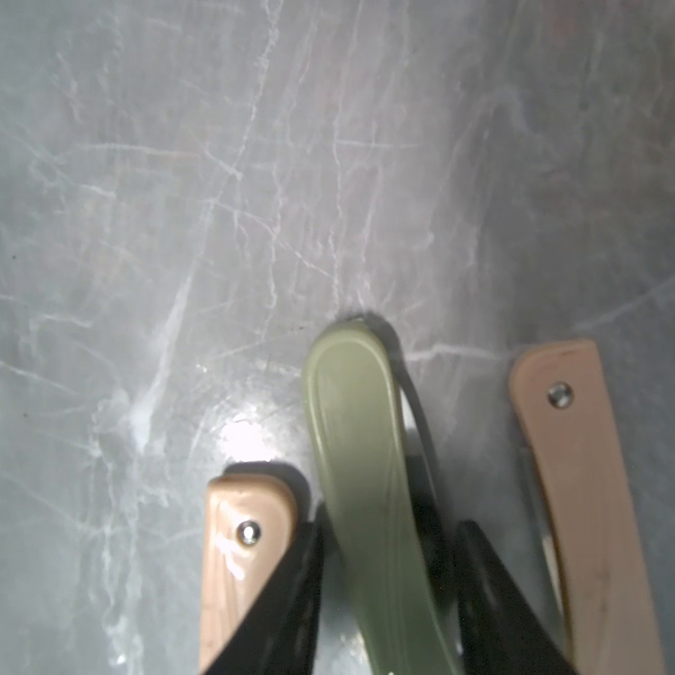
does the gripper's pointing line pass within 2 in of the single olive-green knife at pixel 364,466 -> yes
